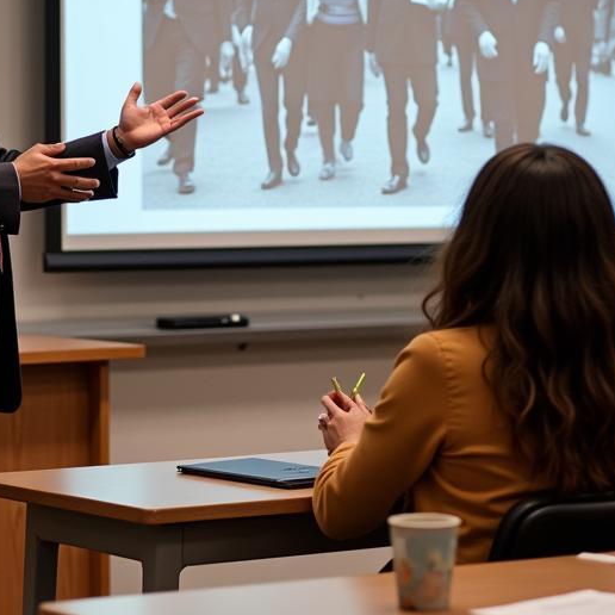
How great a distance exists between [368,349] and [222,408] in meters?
0.52

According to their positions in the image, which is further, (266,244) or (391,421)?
(266,244)

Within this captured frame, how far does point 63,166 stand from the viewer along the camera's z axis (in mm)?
3027

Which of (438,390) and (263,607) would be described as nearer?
(263,607)

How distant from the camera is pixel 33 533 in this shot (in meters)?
2.73

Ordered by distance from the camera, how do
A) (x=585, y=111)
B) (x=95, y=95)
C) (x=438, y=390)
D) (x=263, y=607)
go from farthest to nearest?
(x=585, y=111), (x=95, y=95), (x=438, y=390), (x=263, y=607)

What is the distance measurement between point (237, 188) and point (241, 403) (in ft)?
2.07

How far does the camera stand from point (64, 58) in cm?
471

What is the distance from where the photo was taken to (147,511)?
2429mm

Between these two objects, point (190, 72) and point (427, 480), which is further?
point (190, 72)

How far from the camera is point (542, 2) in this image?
5543mm

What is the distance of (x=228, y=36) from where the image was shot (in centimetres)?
501

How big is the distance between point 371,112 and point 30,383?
155 cm

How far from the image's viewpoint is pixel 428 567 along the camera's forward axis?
1.79 m

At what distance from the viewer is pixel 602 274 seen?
2319 mm

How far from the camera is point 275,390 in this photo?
16.9 ft

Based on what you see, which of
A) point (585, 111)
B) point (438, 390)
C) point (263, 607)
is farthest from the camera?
point (585, 111)

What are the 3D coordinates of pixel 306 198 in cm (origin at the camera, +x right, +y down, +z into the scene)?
(0, -33, 517)

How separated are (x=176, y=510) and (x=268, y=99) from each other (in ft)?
9.18

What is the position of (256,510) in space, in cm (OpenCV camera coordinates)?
(-7, 30, 254)

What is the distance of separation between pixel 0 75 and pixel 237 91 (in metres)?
0.73

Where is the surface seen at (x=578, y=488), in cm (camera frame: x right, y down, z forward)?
(36, 24, 231)

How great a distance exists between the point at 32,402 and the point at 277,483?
66.4 inches
